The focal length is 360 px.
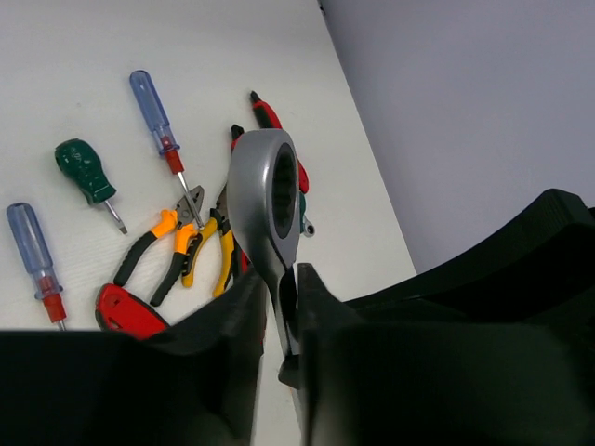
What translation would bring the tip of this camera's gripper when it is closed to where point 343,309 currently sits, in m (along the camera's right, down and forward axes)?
(0.018, 0.004, -0.057)

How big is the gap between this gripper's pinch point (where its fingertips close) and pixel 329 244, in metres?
0.401

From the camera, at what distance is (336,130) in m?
0.622

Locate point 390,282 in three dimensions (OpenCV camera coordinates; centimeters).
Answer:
(16.6, 9.1, 62.8)

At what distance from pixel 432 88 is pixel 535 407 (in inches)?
27.18

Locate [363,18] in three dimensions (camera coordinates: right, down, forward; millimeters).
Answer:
(131, -398, 679)

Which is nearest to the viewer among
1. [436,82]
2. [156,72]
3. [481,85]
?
[156,72]

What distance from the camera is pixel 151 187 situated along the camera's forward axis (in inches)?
15.15

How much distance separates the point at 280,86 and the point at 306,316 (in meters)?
0.523

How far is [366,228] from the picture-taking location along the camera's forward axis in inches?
24.28

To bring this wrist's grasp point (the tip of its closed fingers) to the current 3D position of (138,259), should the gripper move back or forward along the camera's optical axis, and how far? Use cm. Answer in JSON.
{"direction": "forward", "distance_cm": 20.0}

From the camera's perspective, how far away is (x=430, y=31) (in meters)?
0.606

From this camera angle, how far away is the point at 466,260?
0.135m

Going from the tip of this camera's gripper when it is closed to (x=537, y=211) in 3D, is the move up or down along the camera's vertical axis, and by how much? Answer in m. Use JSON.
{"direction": "up", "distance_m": 0.023}

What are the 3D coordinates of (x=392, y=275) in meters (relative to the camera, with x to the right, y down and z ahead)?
(0.173, 0.081, 0.636)

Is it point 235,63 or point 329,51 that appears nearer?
point 235,63

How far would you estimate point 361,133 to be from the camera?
2.202 feet

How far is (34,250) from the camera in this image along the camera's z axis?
293mm

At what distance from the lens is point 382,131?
2.346 ft

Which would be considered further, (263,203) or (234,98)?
(234,98)

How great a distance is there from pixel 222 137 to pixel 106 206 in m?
0.173

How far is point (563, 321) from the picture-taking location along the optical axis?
0.095 meters

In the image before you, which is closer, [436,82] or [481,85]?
[481,85]

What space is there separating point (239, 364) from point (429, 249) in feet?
2.249

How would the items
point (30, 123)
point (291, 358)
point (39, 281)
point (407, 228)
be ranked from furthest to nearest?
point (407, 228) > point (30, 123) > point (39, 281) > point (291, 358)

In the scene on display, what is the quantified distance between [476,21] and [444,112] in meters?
0.141

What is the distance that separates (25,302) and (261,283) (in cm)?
26.8
